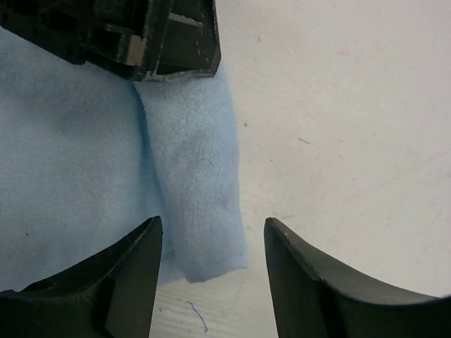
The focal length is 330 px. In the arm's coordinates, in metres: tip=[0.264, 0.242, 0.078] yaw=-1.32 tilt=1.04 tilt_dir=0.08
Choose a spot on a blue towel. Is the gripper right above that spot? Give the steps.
Blue towel: at (63, 154)
Spot straight below the gripper: (197, 227)
Offset right in the picture ≈ -0.074 m
Offset up in the picture ≈ 0.042 m
Picture right, in the arm's axes = (cos(yaw), sin(yaw)) = (cos(-1.32), sin(-1.32)) = (0.248, -0.969)
Picture up, in the arm's axes = (-sin(yaw), cos(yaw)) = (0.969, 0.248)
Move = offset right × picture right + offset up × picture up = -0.074 × (0.248, -0.969) + 0.042 × (0.969, 0.248) = (0.022, 0.082) m
New position = tip + move = (0.264, 0.242) + (0.022, 0.082) = (0.286, 0.324) m
Distance to move = √(0.022² + 0.082²) = 0.085 m
Lined up (within 0.02 m)? 0.085 ≥ 0.02, so no
